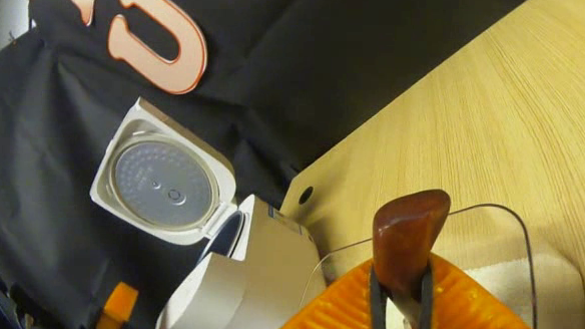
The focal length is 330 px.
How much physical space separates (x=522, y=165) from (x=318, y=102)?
47.3 cm

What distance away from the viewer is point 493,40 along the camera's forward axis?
1.385 feet

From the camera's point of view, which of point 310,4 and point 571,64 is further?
point 310,4

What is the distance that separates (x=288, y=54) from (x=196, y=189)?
325 mm

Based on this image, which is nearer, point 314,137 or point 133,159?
point 133,159

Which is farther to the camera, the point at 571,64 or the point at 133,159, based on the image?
the point at 133,159

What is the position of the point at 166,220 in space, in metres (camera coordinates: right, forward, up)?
(-0.240, 0.565, -0.120)

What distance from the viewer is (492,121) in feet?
1.12

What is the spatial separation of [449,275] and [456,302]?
0.065 feet

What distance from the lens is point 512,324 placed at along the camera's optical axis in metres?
0.08

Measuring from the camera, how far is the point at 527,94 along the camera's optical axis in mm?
304

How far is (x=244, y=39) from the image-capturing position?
584mm

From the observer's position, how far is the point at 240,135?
0.85 meters

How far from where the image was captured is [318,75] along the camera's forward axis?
61.5 cm

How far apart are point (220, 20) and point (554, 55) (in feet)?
1.88

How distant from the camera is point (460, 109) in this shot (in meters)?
0.41

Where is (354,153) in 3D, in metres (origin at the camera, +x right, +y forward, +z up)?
(0.126, 0.655, 0.024)

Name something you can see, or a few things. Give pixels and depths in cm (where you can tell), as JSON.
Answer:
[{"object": "clear rice container", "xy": [455, 254]}, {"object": "wooden spoon", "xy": [409, 233], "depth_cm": 10.2}, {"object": "rice cooker", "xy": [234, 284]}]
